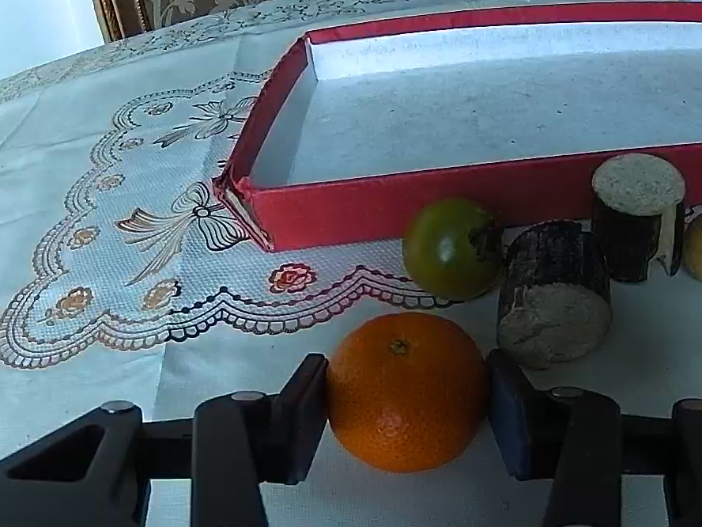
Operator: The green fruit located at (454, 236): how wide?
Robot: The green fruit located at (454, 236) is approximately 1.3 inches in width.
